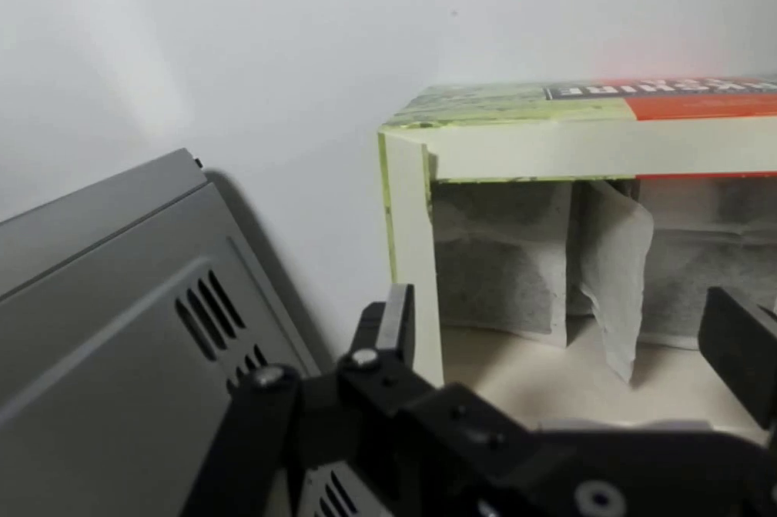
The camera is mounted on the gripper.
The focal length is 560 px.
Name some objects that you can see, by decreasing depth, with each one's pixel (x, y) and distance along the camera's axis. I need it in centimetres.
white tea bag: [500, 248]; 27.5 cm
white tea bag: [617, 231]; 22.7 cm

